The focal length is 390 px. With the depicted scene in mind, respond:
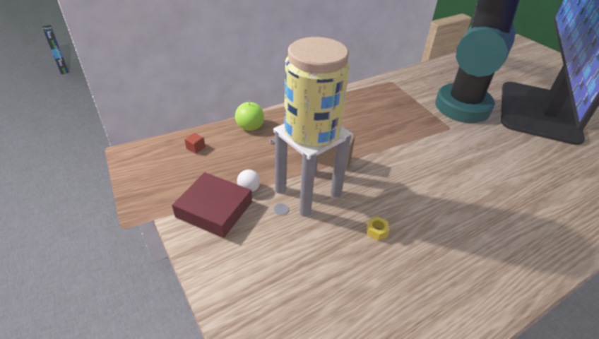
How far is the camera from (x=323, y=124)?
55.5cm

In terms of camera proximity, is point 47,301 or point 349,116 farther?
point 47,301

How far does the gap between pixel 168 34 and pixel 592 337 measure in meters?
1.714

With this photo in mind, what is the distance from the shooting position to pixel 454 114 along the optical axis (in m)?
0.883

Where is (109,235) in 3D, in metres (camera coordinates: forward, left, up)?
(1.635, 0.788, -0.274)

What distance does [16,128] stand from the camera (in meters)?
2.142

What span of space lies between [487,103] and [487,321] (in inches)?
20.75

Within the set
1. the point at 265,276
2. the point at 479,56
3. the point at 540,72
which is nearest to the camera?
the point at 265,276

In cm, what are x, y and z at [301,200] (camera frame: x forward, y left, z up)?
(64.1, -0.4, -5.1)

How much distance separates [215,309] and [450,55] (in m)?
0.972

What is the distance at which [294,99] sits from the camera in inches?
21.25

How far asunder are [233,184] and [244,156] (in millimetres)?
116

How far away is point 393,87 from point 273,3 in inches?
17.79

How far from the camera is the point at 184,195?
643 millimetres

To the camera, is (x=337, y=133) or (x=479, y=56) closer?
(x=337, y=133)

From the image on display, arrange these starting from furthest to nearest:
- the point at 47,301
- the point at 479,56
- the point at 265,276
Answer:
the point at 47,301 → the point at 479,56 → the point at 265,276

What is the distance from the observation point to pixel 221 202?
25.04 inches

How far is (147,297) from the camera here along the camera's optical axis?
56.54 inches

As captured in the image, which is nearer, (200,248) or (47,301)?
(200,248)

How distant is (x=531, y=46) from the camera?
120.7 cm

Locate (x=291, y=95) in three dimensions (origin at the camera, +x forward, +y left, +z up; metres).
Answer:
(0.541, 0.011, 0.101)

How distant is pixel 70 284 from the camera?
4.794 feet

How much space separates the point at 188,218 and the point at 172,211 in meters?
0.047
